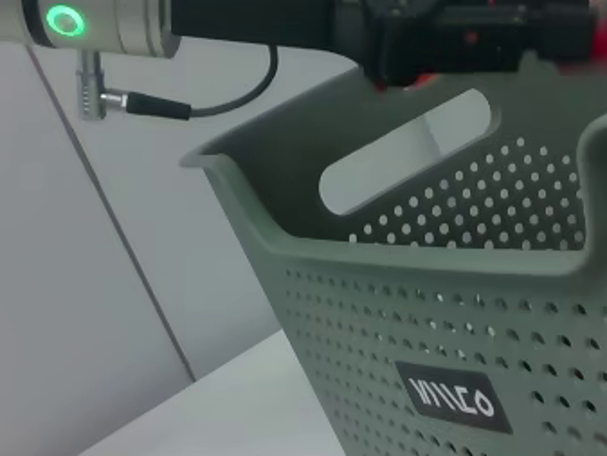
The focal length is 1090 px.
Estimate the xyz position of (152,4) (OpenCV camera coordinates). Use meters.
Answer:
(-0.059, -0.087, 0.425)

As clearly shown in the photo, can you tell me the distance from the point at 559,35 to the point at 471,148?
5.51 inches

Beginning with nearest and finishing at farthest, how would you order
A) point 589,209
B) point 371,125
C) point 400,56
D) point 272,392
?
point 589,209 → point 400,56 → point 371,125 → point 272,392

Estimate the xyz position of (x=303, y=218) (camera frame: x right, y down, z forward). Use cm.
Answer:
(0.0, -0.4, 53.1)

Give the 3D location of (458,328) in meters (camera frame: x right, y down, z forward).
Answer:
(0.048, 0.032, 0.340)

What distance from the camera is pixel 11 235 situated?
2.642ft

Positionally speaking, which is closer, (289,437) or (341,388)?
(341,388)

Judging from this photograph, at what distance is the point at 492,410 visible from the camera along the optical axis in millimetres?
349

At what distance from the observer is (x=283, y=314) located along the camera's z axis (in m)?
0.47

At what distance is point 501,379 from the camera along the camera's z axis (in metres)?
0.33

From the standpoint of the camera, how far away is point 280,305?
471mm

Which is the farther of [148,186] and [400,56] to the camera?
[148,186]

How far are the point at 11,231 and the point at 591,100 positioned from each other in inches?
17.16

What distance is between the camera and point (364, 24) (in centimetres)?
42.3

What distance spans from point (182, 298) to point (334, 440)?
0.881 ft

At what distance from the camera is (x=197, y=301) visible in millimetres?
872

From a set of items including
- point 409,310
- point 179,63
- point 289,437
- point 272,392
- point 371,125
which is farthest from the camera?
point 179,63

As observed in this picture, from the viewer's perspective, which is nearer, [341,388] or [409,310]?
[409,310]

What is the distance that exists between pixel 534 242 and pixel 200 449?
0.26 metres

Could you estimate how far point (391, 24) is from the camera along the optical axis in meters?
0.42

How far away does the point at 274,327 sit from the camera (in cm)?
89.9

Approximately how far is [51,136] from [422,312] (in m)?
0.52

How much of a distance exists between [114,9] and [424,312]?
0.578 feet
